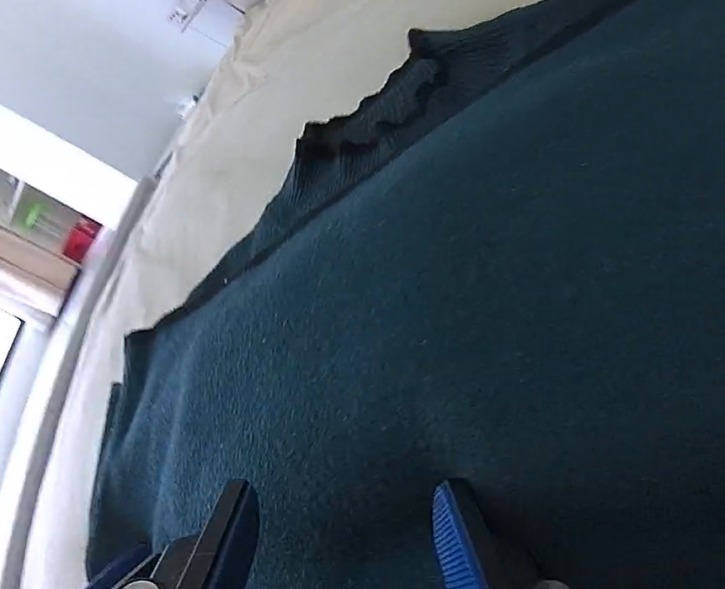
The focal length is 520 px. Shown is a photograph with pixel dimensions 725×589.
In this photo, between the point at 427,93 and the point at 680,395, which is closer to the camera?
the point at 680,395

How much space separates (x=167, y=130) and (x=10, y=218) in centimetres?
82.6

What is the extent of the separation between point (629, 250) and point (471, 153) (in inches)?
2.57

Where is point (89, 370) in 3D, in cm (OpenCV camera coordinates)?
(-26.1, 6.7, 44.9)

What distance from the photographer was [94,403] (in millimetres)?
372

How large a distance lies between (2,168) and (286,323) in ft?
6.72

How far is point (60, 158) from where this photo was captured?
1616 mm

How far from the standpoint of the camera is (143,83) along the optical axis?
67.36 inches

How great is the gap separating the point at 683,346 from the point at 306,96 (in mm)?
297

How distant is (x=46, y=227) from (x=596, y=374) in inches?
92.50

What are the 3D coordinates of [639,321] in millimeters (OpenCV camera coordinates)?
(55, 4, 93)

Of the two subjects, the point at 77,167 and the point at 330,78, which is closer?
the point at 330,78

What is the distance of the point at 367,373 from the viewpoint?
0.14m

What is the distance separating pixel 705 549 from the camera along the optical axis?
6.7 cm

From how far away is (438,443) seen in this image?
0.12m

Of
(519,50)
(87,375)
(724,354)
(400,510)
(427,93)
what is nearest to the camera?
(724,354)

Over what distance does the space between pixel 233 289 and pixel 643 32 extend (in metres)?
0.19

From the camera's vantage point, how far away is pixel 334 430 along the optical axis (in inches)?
5.55

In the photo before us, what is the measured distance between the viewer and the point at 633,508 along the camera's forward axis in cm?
7.9

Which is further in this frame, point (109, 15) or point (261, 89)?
point (109, 15)

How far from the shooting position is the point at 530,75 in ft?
0.49

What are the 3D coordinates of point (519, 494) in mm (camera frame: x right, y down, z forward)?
(32, 40, 97)

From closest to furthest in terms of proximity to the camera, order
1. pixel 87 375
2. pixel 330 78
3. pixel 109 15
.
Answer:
pixel 330 78 < pixel 87 375 < pixel 109 15
